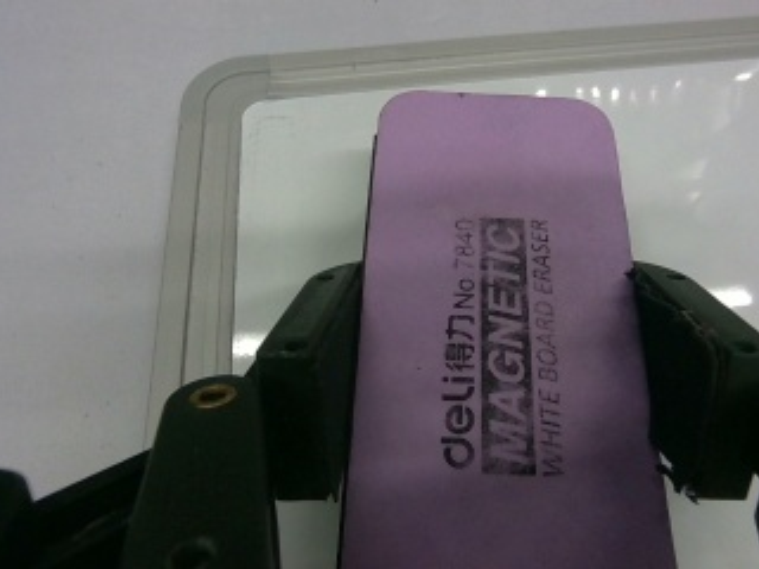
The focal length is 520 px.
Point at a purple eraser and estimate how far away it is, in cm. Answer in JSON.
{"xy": [504, 480], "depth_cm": 7.5}
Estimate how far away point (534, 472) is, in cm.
7.5
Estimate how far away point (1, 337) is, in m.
0.13
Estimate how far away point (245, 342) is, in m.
0.12
